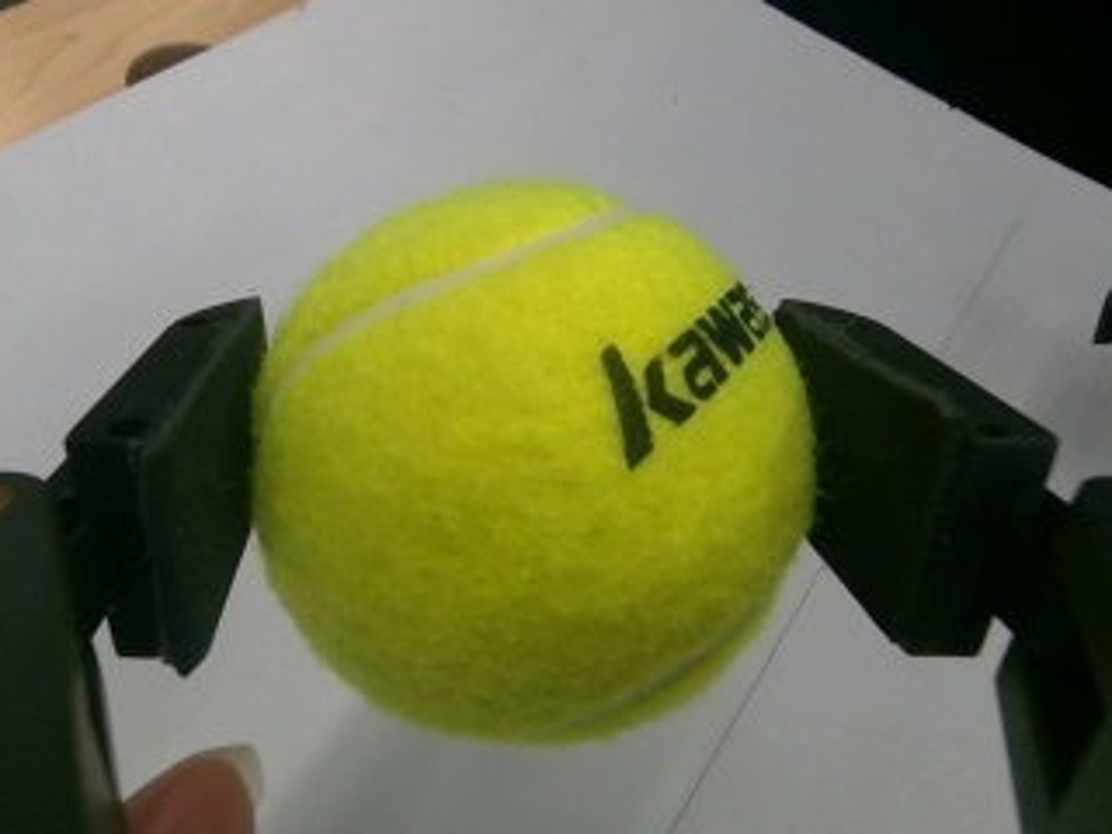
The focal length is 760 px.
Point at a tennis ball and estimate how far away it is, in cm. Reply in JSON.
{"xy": [533, 422], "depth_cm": 7.6}
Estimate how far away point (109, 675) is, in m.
0.180
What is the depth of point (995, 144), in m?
0.359
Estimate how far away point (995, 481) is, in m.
0.077
